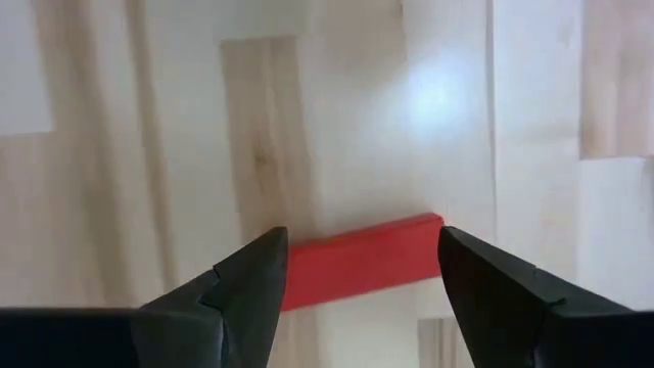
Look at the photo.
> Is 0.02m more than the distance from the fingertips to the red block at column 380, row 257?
no
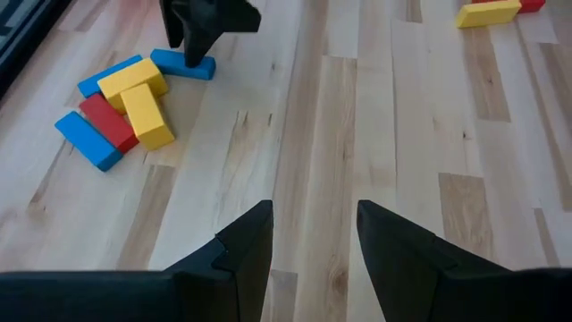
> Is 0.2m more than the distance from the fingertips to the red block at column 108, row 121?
no
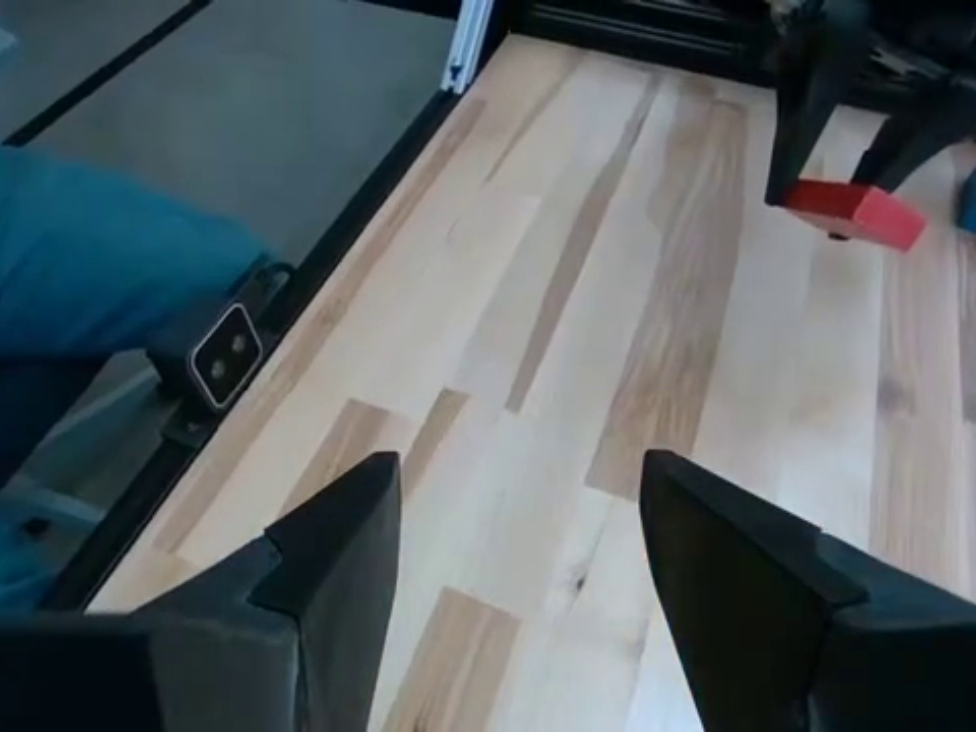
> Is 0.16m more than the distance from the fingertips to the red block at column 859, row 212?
no
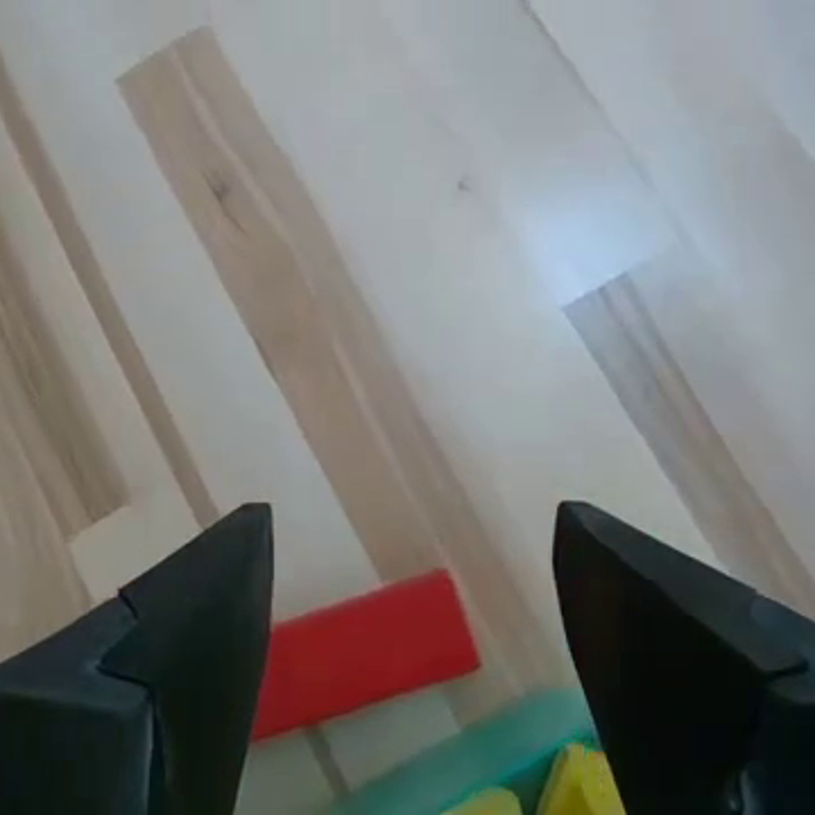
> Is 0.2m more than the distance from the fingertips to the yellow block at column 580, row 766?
yes
